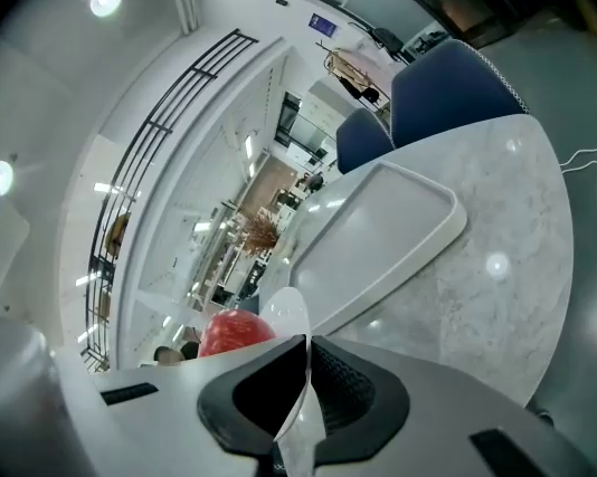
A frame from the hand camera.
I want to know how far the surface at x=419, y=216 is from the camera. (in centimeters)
19.2 cm

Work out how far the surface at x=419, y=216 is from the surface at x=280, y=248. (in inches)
21.6 in

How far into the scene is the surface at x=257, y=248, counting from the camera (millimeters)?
681 mm

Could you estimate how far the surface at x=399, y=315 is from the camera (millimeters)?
162 mm

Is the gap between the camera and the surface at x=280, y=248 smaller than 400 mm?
Nope

